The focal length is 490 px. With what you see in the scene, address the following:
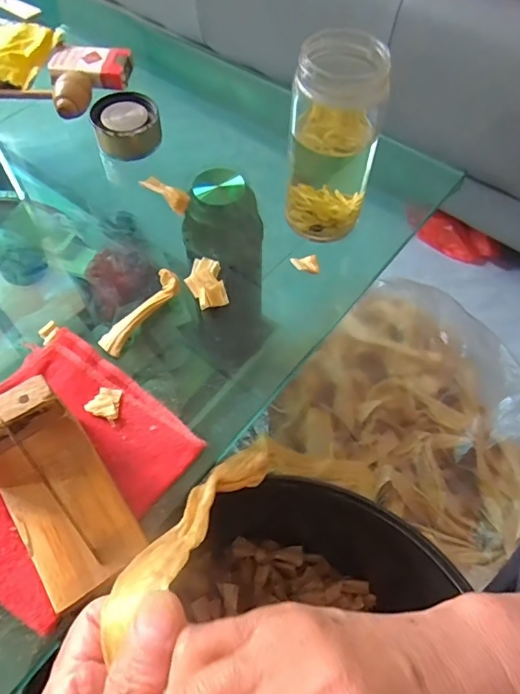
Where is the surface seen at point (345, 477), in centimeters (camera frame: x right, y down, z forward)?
(9.7, 14.7, 55.2)

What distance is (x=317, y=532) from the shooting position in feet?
1.76

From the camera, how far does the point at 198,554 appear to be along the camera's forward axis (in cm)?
51.2

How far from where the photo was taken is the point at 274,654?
0.17 metres

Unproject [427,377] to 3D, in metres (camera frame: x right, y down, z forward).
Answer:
(0.259, 0.048, 0.759)

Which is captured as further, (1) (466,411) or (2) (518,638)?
(1) (466,411)

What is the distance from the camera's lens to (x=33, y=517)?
304 millimetres

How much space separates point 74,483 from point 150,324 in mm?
370

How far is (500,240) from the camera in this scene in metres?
0.90

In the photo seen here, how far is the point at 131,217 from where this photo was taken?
0.75m

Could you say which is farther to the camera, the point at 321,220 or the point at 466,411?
the point at 466,411

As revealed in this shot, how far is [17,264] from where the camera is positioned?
72.2 cm

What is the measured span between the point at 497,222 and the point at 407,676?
0.86 meters

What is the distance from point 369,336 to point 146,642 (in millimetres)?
674

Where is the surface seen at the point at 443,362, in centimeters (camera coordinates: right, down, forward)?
(28.2, 2.4, 75.6)

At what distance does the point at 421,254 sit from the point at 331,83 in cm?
69.7

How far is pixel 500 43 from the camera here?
0.66 m

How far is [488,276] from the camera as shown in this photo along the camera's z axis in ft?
3.17

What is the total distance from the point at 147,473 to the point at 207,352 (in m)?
0.35

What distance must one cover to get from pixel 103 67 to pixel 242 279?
0.938 feet

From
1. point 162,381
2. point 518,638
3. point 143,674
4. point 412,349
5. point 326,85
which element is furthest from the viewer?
point 412,349

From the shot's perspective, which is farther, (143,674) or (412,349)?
(412,349)

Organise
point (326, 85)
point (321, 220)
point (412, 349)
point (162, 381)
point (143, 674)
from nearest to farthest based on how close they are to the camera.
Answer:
point (143, 674)
point (326, 85)
point (321, 220)
point (162, 381)
point (412, 349)
